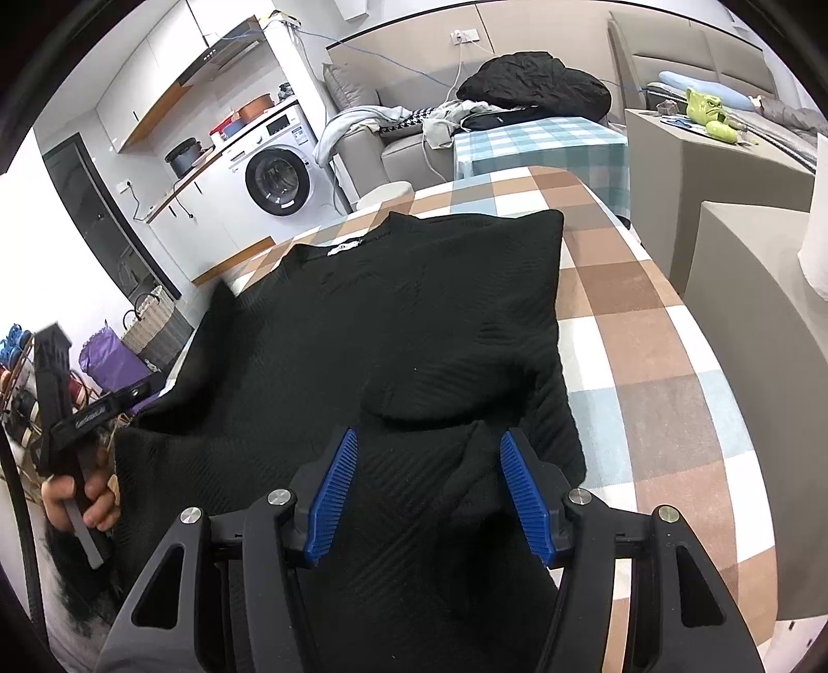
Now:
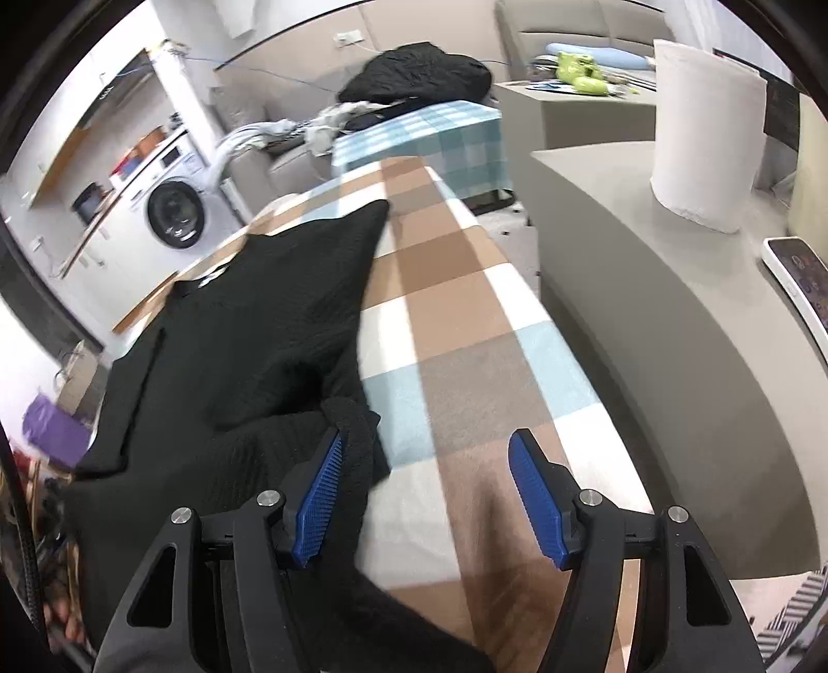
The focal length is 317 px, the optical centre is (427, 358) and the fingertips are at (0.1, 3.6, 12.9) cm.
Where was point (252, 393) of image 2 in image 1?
[434, 384]
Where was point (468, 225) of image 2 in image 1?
[643, 258]
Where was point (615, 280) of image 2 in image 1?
[767, 343]
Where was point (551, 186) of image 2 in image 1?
[723, 243]
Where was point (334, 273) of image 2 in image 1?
[528, 276]
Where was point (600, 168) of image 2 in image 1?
[766, 235]
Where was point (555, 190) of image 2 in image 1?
[726, 248]
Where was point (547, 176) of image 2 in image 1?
[721, 232]
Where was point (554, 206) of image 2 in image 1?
[720, 259]
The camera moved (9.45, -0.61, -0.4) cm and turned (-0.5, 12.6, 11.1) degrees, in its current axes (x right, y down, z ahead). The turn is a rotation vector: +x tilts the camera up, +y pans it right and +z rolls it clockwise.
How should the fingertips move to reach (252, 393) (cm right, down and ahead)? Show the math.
Same point in image 1: (434, 384)
Lens distortion: too large to triangulate
Depth by eye ≈ 22.3 cm
Right of the camera ≈ -13.8 cm
Down from the camera ≈ 2.8 cm
From the fingertips = (right, down, depth) − fingertips = (-13.8, 2.8, 22.3) − (0.1, 3.6, 12.9) = (-13.9, -0.8, 9.4) cm
Between the fingers? no
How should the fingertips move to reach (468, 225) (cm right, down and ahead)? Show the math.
Same point in image 1: (643, 258)
Lens distortion: too large to triangulate
Depth by eye ≈ 30.1 cm
Right of the camera ≈ 4.2 cm
Down from the camera ≈ -13.5 cm
From the fingertips = (right, down, depth) − fingertips = (4.2, -13.5, 30.1) − (0.1, 3.6, 12.9) = (4.1, -17.1, 17.2) cm
Between the fingers? no
